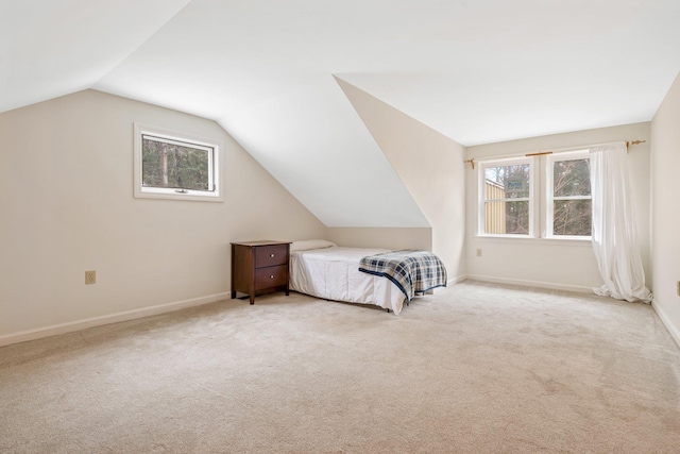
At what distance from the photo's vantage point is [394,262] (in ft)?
11.4

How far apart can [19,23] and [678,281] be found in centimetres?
417

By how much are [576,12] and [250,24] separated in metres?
1.87

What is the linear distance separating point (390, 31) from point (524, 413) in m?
2.26

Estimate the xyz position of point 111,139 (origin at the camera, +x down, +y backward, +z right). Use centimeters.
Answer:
(-81, -312, -213)

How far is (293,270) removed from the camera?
4.36 metres

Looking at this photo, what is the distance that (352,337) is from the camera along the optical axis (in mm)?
2721

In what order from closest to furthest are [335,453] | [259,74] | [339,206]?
[335,453], [259,74], [339,206]

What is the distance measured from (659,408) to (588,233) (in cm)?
333

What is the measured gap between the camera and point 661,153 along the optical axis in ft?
10.8

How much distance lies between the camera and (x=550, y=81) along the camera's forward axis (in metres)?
2.84

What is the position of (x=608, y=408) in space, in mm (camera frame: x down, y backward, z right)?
(917, -1689, 1354)

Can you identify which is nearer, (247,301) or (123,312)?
(123,312)

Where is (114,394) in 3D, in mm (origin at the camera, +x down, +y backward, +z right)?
(916, -1827, -1232)

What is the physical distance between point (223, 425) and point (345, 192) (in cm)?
322

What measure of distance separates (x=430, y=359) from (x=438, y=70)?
7.16 feet

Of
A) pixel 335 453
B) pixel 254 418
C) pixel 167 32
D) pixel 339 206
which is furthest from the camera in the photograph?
pixel 339 206

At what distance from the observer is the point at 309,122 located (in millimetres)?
3490

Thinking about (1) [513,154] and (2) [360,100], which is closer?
(2) [360,100]

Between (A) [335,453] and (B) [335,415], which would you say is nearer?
(A) [335,453]

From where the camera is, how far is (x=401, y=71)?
106 inches

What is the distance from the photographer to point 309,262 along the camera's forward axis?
13.6 ft

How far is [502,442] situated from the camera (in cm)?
144
